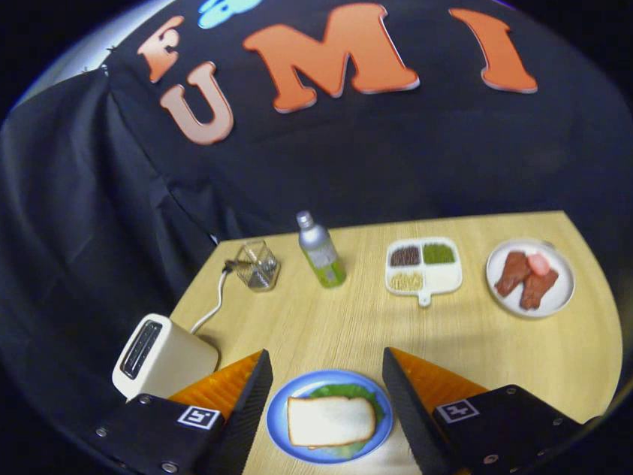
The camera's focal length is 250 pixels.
Measure the straight-line distance from the white plate near 532,278 to the white toaster near 162,357. Give it in inches. No need to be exact.
About 28 in.
Which is the closer of the two, the spot at pixel 489,236 or the spot at pixel 152,336?
The spot at pixel 152,336 is closest.
I'm checking: the spot at pixel 460,391 further than 1 in from the camera? Yes or no?
Yes.
Need to know the nearer one: the white toaster near 162,357 or the spot at pixel 342,87.
The white toaster near 162,357 is nearer.
